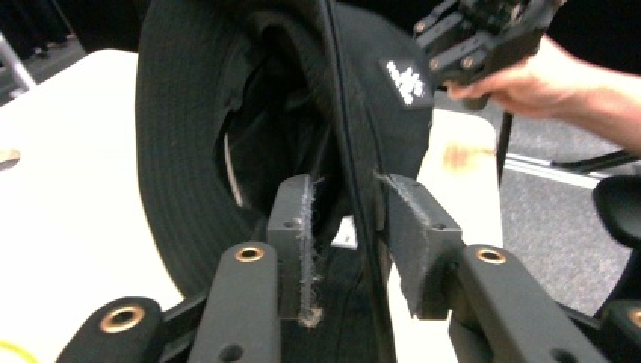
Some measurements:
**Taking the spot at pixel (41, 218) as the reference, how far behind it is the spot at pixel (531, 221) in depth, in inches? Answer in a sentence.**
The spot at pixel (531, 221) sits 31.8 in further back.

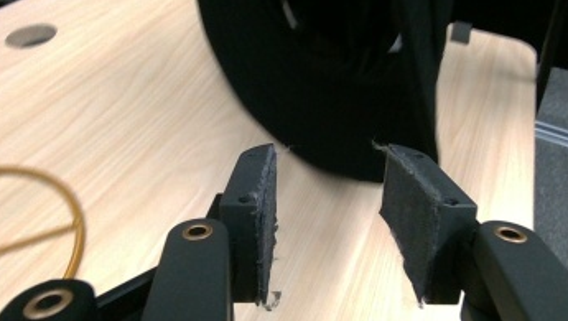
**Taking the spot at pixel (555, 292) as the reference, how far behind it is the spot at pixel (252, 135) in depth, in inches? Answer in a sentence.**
The spot at pixel (252, 135) sits 10.0 in further back.

